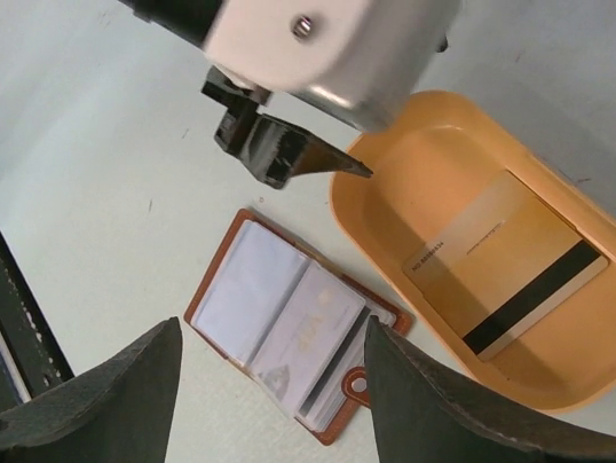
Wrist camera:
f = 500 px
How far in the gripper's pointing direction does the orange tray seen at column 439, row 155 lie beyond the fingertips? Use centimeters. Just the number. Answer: 17.8
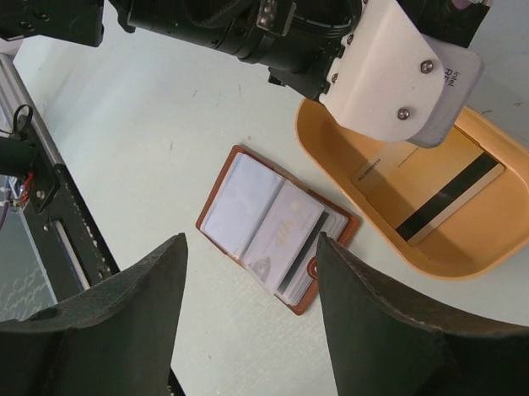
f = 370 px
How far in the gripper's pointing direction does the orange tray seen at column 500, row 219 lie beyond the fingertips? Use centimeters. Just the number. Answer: 7.0
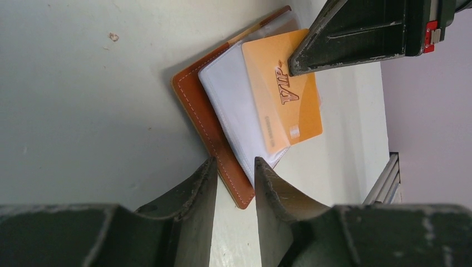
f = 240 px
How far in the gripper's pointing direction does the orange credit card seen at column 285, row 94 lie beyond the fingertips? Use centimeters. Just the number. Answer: 6.1
